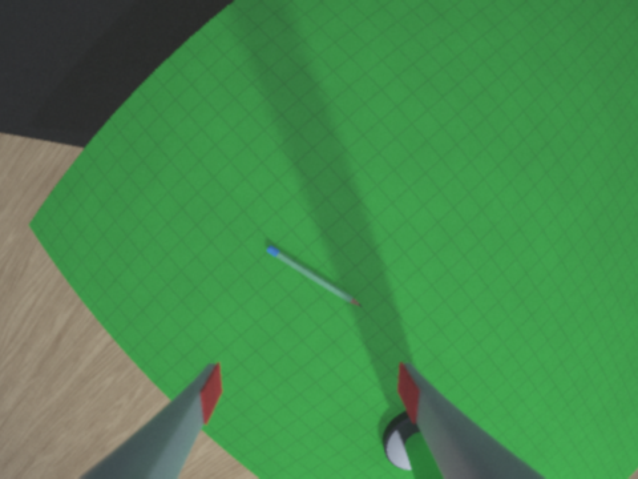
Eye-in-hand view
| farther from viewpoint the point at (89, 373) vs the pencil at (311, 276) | The point at (89, 373) |
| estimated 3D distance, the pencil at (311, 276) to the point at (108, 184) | 257mm |
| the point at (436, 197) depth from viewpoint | 383mm |
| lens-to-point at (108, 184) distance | 381mm |
